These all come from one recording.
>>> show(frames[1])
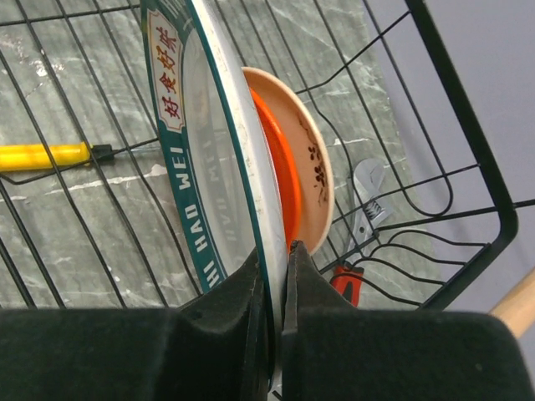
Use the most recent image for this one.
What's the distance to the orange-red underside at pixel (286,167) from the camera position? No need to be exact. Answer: 216 millimeters
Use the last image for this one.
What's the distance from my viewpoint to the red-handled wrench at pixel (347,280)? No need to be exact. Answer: 359 millimeters
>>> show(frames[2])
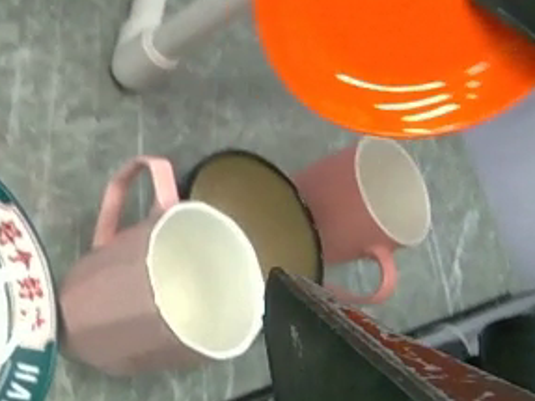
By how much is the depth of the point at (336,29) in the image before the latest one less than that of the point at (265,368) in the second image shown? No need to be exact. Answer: 172 millimeters
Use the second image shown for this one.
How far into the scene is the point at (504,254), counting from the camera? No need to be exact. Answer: 922 millimeters
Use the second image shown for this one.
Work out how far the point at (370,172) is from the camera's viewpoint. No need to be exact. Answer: 618 millimeters
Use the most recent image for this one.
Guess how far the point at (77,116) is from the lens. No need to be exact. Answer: 545 millimeters
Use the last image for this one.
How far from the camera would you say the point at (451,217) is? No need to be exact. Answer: 868 millimeters
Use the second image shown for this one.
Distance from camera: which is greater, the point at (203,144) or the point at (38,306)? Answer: the point at (203,144)
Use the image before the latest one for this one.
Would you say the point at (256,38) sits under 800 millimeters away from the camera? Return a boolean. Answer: true
